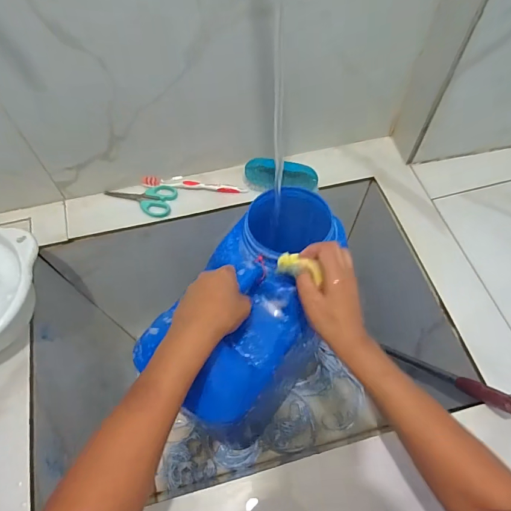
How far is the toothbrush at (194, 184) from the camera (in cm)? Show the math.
Opposite edges: (141, 180), (244, 189)
Physical size across the view: about 17.6 cm
Size in pixels = sqrt((244 - 141)^2 + (189 - 180)^2) = 103 px
Focal length: about 370 px
Depth = focal length * physical size / size in pixels = 370 * 17.6 / 103 = 63.2 cm
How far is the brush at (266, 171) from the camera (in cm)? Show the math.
Opposite edges: (243, 174), (317, 174)
Physical size across the view: about 12.4 cm
Size in pixels = 317 - 243 = 74 px
Depth = focal length * physical size / size in pixels = 370 * 12.4 / 74 = 62.0 cm
